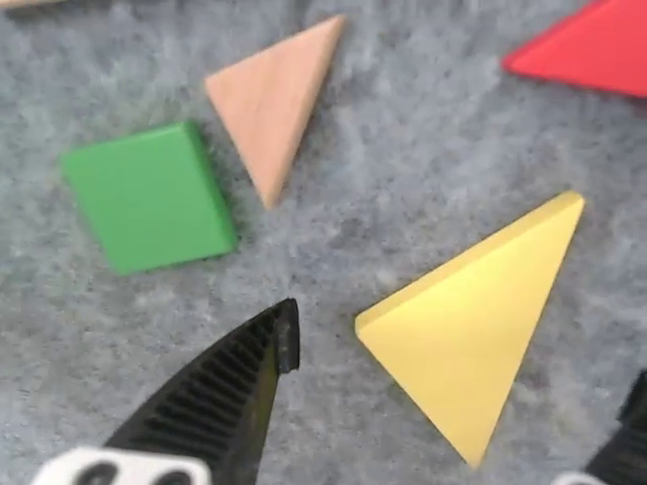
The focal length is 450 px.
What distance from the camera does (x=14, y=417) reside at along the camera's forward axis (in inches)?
6.66

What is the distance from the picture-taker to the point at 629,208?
12.4 cm

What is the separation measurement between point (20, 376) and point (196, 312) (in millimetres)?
73

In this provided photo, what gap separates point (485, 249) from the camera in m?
0.125

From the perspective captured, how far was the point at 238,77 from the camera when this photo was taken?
0.104 m

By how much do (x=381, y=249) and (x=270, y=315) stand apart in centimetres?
3.8

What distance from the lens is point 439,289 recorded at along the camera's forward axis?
0.127m

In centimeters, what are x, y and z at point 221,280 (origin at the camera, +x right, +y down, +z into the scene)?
(-3.4, 1.1, 13.9)

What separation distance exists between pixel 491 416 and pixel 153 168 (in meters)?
0.127

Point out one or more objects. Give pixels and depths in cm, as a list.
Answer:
- yellow wooden triangle (475,314): 13.0 cm
- pale natural-wood triangle (274,101): 10.5 cm
- red wooden triangle (586,52): 10.3 cm
- green wooden square (147,197): 11.9 cm

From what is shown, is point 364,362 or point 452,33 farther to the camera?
point 364,362

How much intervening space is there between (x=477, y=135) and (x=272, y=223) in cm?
6.0

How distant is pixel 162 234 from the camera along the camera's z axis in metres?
0.123

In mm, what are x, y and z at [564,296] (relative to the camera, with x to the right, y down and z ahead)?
(69, 16, 137)

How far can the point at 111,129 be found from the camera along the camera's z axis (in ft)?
0.396

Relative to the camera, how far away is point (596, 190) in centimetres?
12.3

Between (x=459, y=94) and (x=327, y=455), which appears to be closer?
(x=459, y=94)

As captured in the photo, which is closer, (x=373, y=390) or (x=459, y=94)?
(x=459, y=94)
